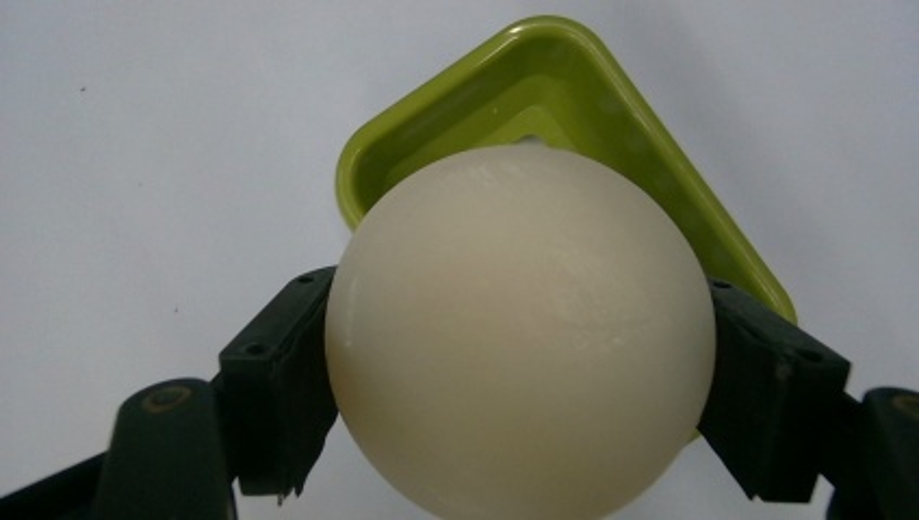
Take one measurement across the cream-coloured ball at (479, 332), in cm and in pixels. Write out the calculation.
Physical size ≈ 6.4 cm
Endpoints: (326, 332), (714, 332)
Size in pixels = 714 − 326 = 388 px
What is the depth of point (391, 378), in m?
0.074
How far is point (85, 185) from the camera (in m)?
0.186
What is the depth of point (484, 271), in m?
0.071
